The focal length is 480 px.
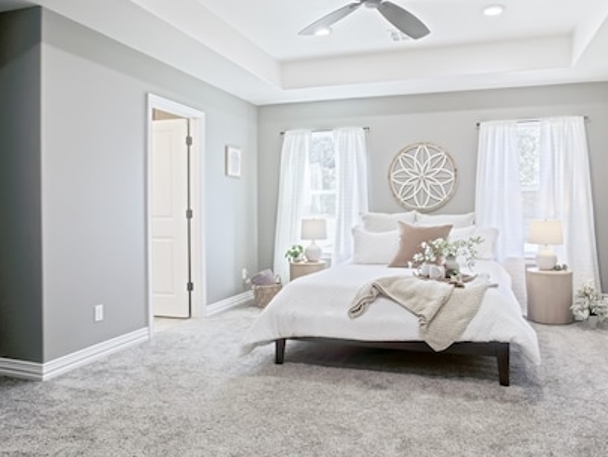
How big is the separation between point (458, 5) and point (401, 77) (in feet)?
4.07

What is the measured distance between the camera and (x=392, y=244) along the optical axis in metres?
4.63

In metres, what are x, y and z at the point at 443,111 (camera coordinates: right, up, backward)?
(1.63, 1.35, -5.40)

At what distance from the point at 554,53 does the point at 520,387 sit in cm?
326

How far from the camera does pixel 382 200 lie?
223 inches

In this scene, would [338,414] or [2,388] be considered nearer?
[338,414]

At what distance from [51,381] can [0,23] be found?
2.44 m

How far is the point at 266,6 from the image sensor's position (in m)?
3.90

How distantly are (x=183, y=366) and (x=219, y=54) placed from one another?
8.63ft

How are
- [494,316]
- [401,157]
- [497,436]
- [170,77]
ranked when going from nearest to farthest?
[497,436] < [494,316] < [170,77] < [401,157]

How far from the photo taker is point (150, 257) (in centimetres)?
433

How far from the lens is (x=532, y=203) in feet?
16.7

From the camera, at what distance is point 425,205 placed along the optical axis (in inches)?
215

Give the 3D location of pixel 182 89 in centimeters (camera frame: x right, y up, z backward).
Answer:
(-118, 136, -475)

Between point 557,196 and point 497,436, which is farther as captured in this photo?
point 557,196

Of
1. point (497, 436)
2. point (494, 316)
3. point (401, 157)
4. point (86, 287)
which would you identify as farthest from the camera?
point (401, 157)

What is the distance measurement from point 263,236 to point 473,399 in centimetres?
389

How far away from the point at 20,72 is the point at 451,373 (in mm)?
3532

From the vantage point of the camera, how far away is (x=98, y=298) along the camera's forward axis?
12.4 ft

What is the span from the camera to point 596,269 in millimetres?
4749

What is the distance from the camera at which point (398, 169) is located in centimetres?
557

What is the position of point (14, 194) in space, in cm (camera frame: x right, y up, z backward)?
(-195, 23, -339)

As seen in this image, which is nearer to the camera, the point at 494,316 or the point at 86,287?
the point at 494,316
